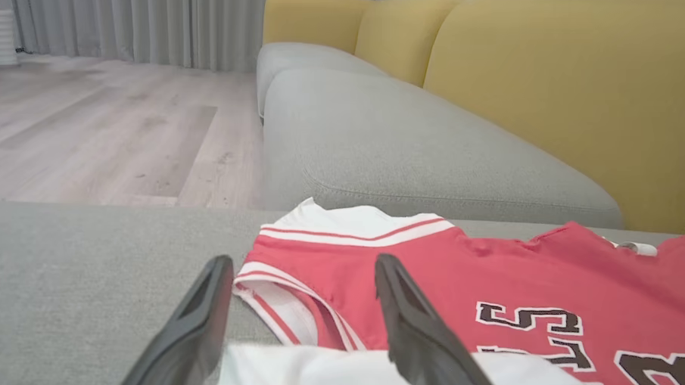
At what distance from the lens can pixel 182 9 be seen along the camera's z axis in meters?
3.109

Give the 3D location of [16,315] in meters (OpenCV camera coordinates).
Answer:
(-0.175, 0.065, 0.172)

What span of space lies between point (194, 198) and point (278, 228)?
0.913 m

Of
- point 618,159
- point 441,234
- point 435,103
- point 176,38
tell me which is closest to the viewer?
point 441,234

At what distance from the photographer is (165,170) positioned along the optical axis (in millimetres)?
1257

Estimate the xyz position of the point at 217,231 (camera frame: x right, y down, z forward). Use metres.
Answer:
(-0.099, 0.030, 0.285)

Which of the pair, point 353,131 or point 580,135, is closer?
point 353,131

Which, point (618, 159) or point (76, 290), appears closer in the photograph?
point (76, 290)

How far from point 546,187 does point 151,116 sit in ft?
5.833

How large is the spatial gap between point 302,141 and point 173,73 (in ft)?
8.915

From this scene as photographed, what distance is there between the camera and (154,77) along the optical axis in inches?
104.61

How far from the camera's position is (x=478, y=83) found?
46.84 inches

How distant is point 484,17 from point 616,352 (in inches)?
47.36

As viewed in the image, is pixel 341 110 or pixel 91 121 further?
pixel 91 121

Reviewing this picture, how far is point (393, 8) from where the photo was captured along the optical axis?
1.972 meters

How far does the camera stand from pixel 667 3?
716mm

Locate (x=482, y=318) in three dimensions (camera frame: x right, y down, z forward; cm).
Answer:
(8.3, 7.5, 22.2)

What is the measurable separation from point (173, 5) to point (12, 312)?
354.4cm

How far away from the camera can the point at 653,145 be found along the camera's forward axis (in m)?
0.661

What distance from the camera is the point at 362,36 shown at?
97.39 inches

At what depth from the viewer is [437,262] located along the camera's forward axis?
27.2 centimetres

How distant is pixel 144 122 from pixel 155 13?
1902 millimetres

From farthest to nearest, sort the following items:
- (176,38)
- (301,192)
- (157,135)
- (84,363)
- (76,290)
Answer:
(176,38)
(157,135)
(301,192)
(76,290)
(84,363)
